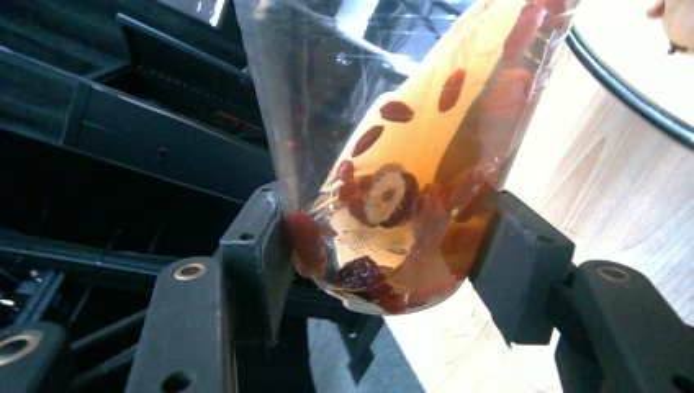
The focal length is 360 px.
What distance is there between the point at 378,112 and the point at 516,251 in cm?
4.5

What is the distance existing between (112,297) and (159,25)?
47.19 inches

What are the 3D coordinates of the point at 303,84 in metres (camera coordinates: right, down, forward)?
(-0.008, -0.021, 0.066)

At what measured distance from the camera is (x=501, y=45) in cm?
6.1

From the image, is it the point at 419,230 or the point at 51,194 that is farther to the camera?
the point at 51,194

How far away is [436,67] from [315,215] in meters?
0.04

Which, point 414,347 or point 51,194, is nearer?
point 414,347

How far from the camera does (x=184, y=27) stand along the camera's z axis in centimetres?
160.7

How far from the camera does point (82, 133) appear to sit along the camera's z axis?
4.022 ft

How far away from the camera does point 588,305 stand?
0.07 metres

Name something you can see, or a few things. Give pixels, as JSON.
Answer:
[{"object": "clear plastic bag", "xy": [392, 164]}]

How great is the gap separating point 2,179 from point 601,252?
132.9 centimetres

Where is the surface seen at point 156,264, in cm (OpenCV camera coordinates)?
(-61.4, 21.7, 113.8)

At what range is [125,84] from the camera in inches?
63.47

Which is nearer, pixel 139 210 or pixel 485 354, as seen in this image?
pixel 485 354

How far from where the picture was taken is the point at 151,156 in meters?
1.27

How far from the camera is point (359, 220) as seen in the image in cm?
7.8

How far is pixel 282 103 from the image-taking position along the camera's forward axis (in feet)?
0.23
